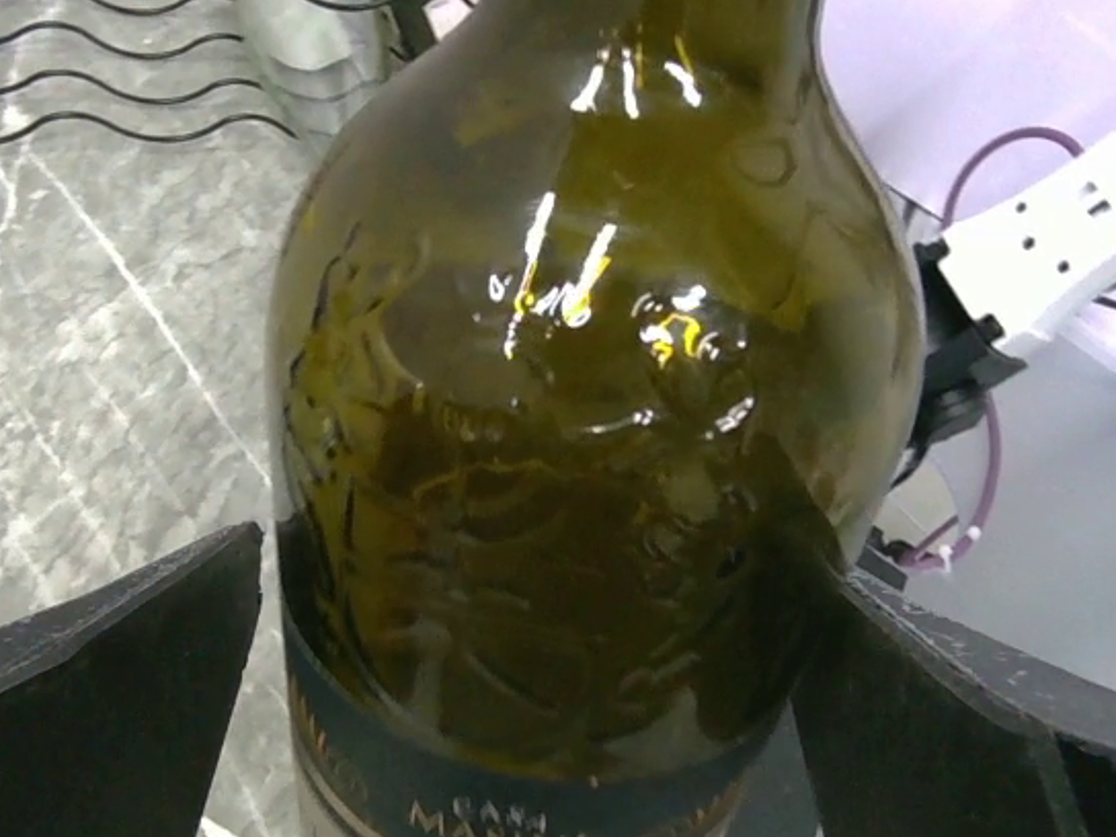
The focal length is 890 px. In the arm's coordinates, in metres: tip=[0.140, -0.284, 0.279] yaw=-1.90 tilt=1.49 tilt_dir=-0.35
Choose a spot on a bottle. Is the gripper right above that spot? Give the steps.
Bottle: pixel (593, 339)
Going straight down, the gripper lands at: (515, 550)
Offset right in the image: about -0.016 m (measured parallel to the ground, though from here the point appears right of the landing spot)
Offset up in the image: about -0.019 m (measured parallel to the ground, though from here the point appears above the landing spot)
Image right, in the arm's axes = (cos(yaw), sin(yaw)) = (cos(-1.90), sin(-1.90)) = (-0.323, -0.946)
Image up, in the arm's axes = (-sin(yaw), cos(yaw)) = (0.946, -0.323)
Move = offset right * image right + offset up * image up = -0.016 * (-0.323, -0.946) + (-0.019) * (0.946, -0.323) = (-0.013, 0.021) m
Goal = tip + move = (0.140, -0.284) + (-0.013, 0.021) = (0.127, -0.263) m
Length of the move = sqrt((-0.013)^2 + 0.021^2) = 0.025 m
Lined up (within 0.02 m)? 0.025 >= 0.02, so no
